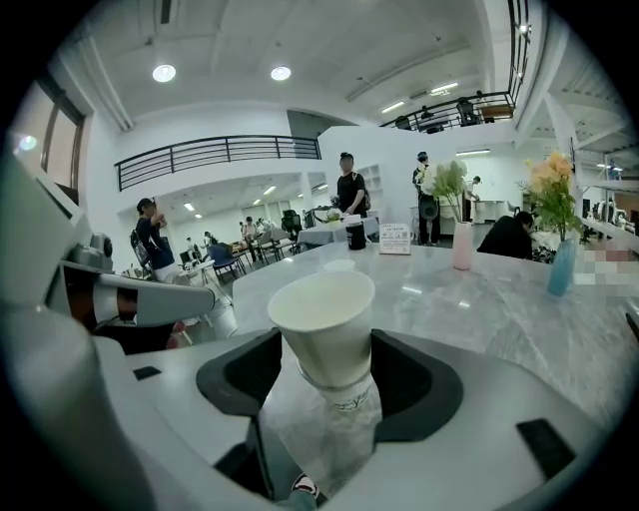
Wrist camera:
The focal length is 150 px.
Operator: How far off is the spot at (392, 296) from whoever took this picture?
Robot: approximately 307 mm
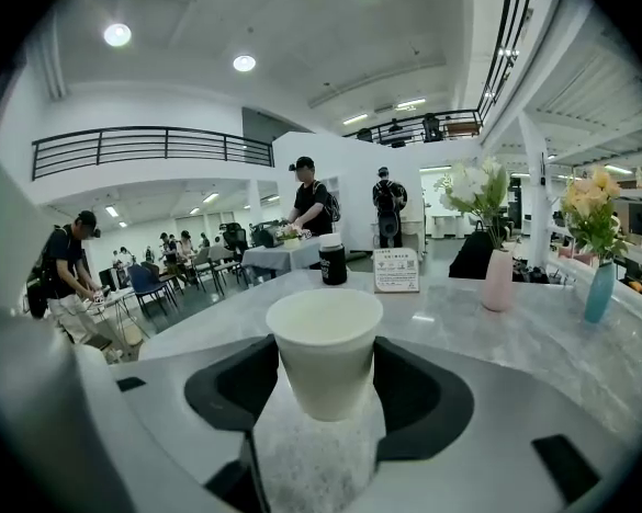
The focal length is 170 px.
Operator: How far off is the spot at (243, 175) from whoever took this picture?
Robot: approximately 3854 mm
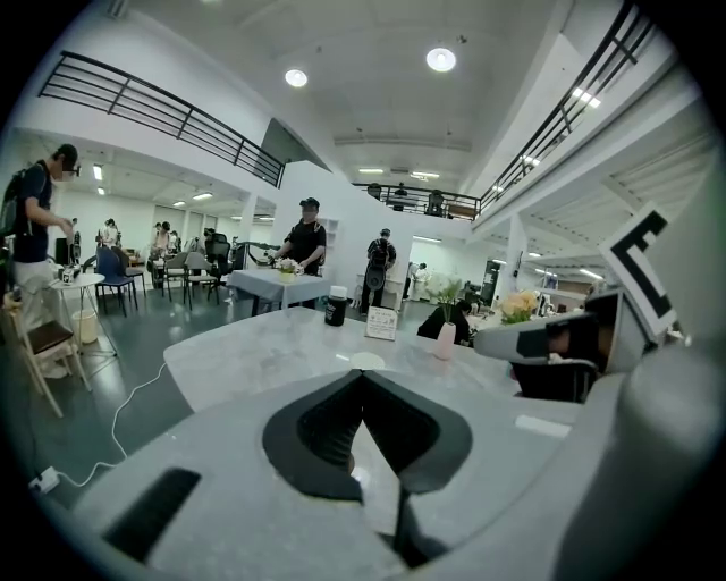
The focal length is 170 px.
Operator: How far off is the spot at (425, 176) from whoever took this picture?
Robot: approximately 6212 mm
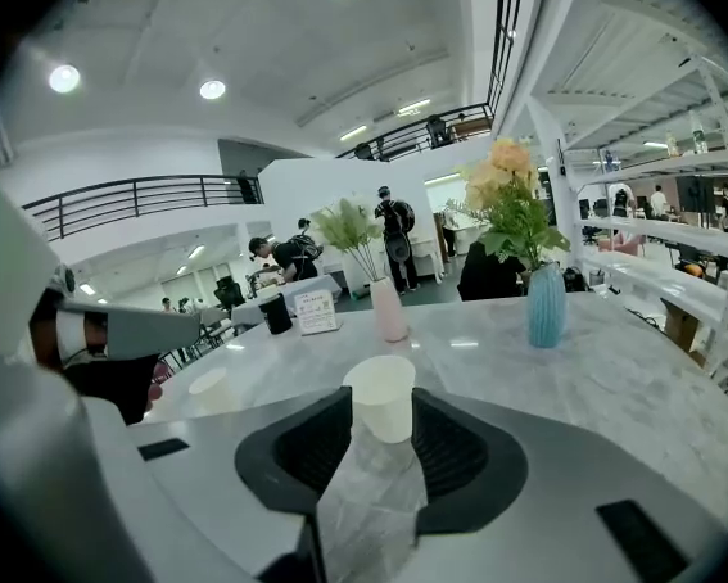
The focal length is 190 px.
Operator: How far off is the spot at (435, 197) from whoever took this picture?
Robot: approximately 4628 mm
